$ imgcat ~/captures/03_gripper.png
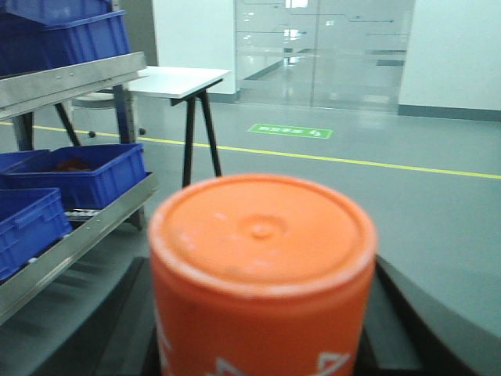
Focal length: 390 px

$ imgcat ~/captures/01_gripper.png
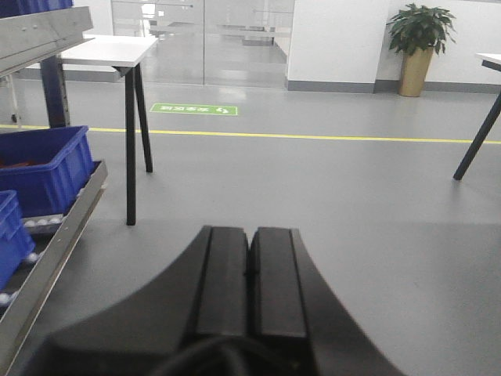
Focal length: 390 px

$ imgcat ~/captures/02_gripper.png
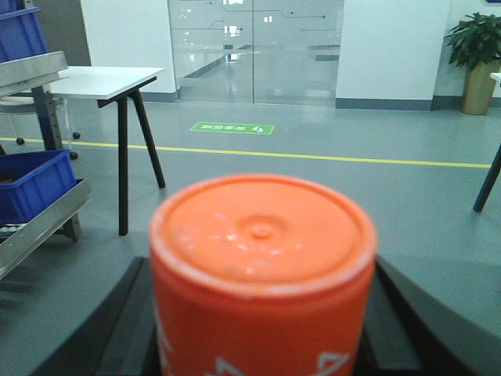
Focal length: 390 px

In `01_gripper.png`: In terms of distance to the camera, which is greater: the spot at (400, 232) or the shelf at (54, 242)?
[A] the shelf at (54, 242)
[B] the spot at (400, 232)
B
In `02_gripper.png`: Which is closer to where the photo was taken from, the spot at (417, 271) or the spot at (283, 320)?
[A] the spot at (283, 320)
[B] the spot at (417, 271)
A
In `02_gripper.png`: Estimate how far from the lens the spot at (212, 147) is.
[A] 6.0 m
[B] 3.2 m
B
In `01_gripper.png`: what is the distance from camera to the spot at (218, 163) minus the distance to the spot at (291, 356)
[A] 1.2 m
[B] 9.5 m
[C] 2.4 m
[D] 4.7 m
C
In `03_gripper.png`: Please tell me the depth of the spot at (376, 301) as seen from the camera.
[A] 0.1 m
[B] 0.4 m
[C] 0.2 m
A
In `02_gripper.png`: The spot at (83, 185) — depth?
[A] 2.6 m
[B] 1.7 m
B
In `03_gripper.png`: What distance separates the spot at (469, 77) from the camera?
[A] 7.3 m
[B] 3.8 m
B
